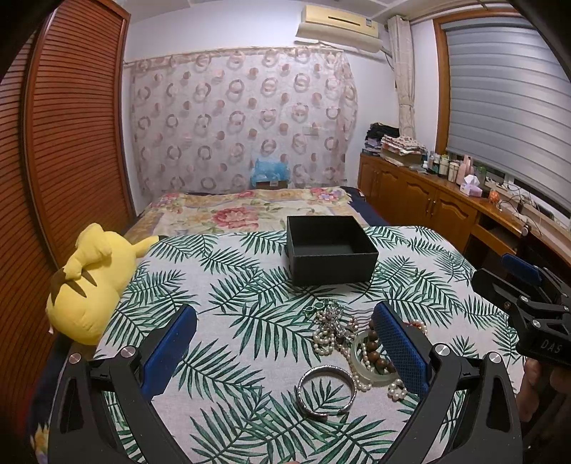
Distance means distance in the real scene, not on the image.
What is the distance between point (316, 399) and point (317, 59), measured point to point? -> 2.46 m
How far is point (316, 399) from me, looking through this camera? -> 0.18 m
Which is further off, point (415, 152) or point (262, 188)? -> point (262, 188)
How far would I have to move to get from point (415, 152) to point (404, 212) in a straight line? -> 0.54 m
Between point (306, 198) and point (238, 160), what's the distance? -> 0.98 m
Which of these two is further from the camera: point (238, 160), point (306, 198)? -> point (238, 160)
